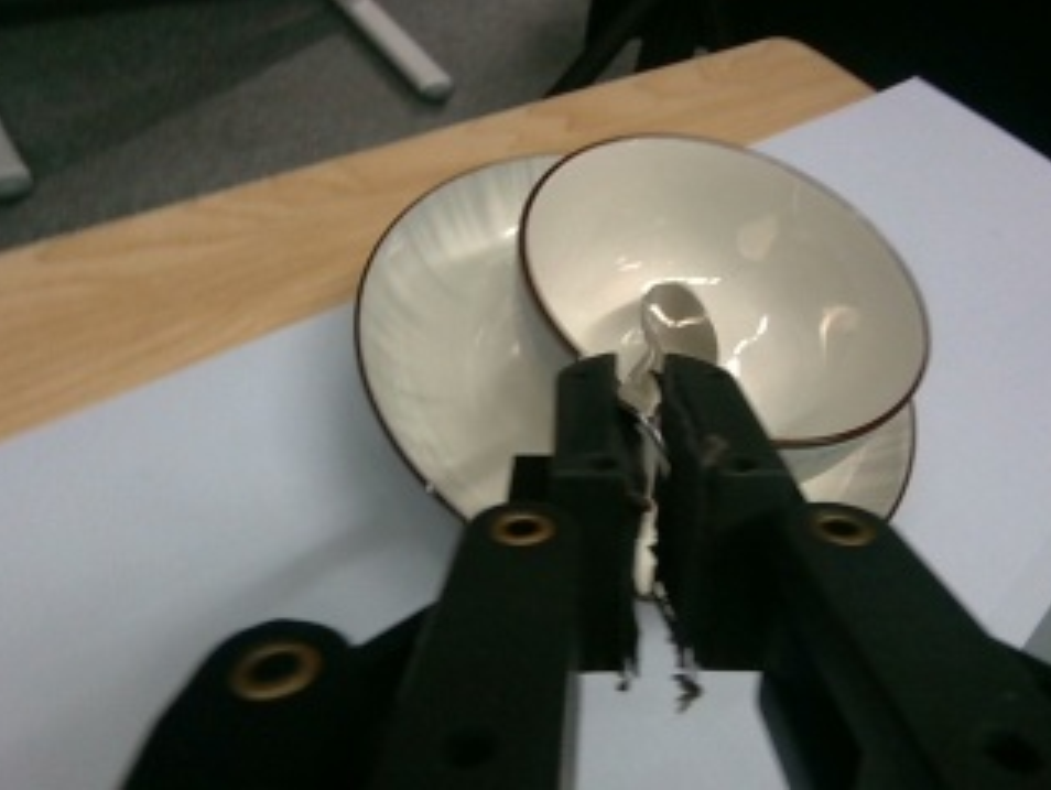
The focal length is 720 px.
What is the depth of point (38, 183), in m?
1.100
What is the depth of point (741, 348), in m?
0.234
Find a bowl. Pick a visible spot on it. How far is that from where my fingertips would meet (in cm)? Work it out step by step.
Where the fingertips would meet: pixel (633, 441), depth ≈ 11.4 cm
Bowl: pixel (662, 206), depth ≈ 22.8 cm
Forward = object depth − fingertip depth = 22.8 − 11.4 = 11.4 cm
Right of the fingertips ≈ 1.9 cm
Down from the fingertips ≈ -6.7 cm
Total distance = √(forward² + right² + down²) = √(11.4² + 1.9² + (-6.7)²) = 13.4 cm
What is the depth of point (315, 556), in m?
0.196
